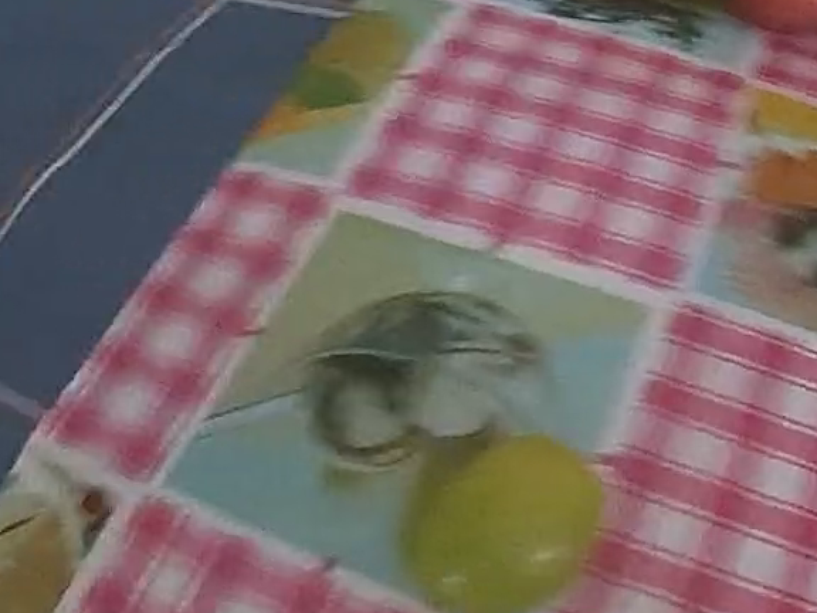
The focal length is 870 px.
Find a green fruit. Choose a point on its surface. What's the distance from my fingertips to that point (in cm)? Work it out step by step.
Where the fingertips would meet: pixel (432, 607), depth ≈ 13.1 cm
Green fruit: pixel (507, 527), depth ≈ 19.8 cm
Ahead = object depth − fingertip depth = 19.8 − 13.1 = 6.7 cm
Right of the fingertips ≈ 1.7 cm
Down from the fingertips ≈ -0.1 cm
Straight-line distance = √(ahead² + right² + down²) = √(6.7² + 1.7² + (-0.1)²) = 6.9 cm
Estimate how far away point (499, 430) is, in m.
0.243
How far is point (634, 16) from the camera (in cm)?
33.7
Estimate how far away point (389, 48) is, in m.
0.327
